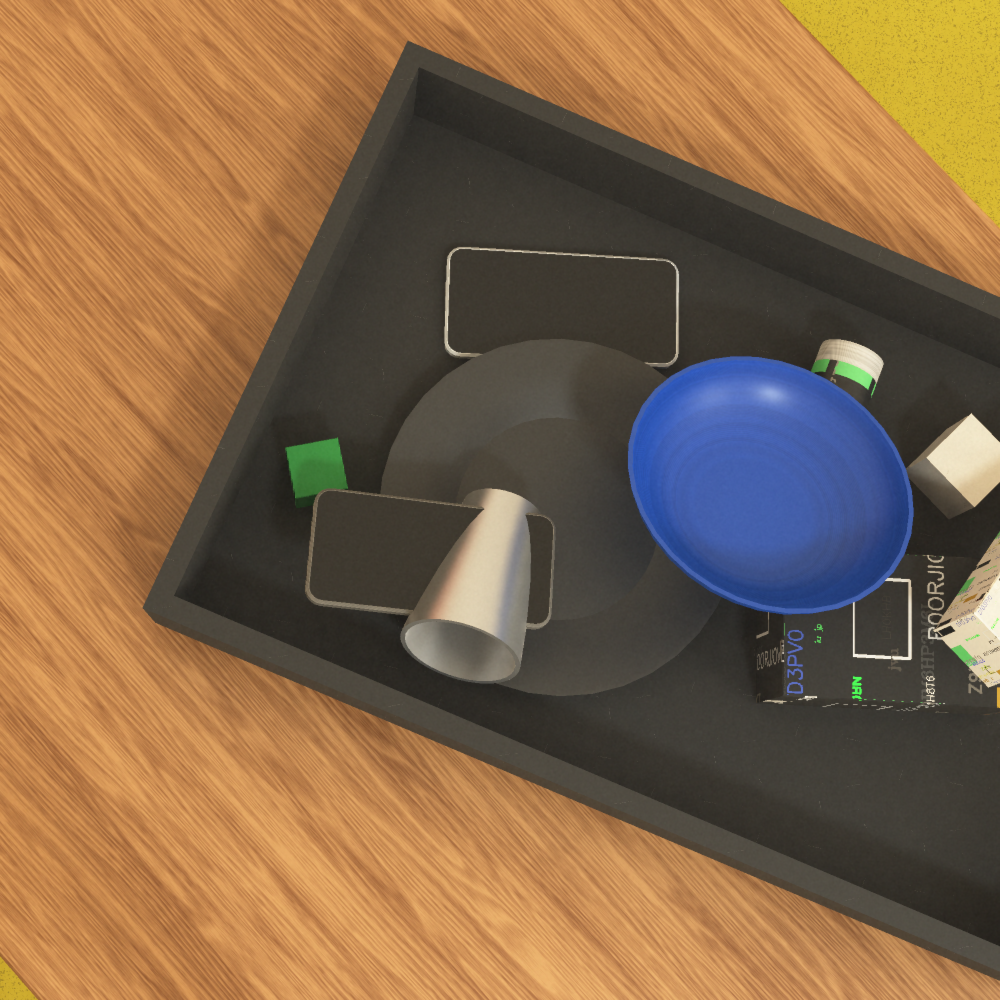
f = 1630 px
> How much distance separates the camera from the phone seen at column 402, row 551?
[A] 52.9 cm
[B] 99.1 cm
[C] 348.5 cm
[D] 185.9 cm
[B] 99.1 cm
> Can you estimate how far the box seen at column 875, row 648 is from the phone seen at column 402, row 551?
[A] 30.0 cm
[B] 19.4 cm
[C] 12.5 cm
[A] 30.0 cm
> Is distance camera to the spot at pixel column 251, row 261 smaller than 70 cm?
[A] No
[B] Yes
[A] No
> how far between the spot at pixel column 251, row 261 and the block seen at column 315, row 469
[A] 64.6 cm
[B] 16.0 cm
[C] 8.0 cm
[D] 32.1 cm
[B] 16.0 cm
> what's the real distance the spot at pixel column 415, row 324 to the spot at pixel column 512, row 390
[A] 3.8 cm
[B] 1.8 cm
[C] 16.8 cm
[D] 8.0 cm
[D] 8.0 cm
> Distance from the spot at pixel column 765, row 530 to the spot at pixel column 686, row 310?
[A] 9.0 cm
[B] 25.2 cm
[C] 17.9 cm
[D] 12.7 cm
[C] 17.9 cm
> Let me know the depth of the box seen at column 875, row 648.
[A] 164.3 cm
[B] 62.5 cm
[C] 101.3 cm
[C] 101.3 cm
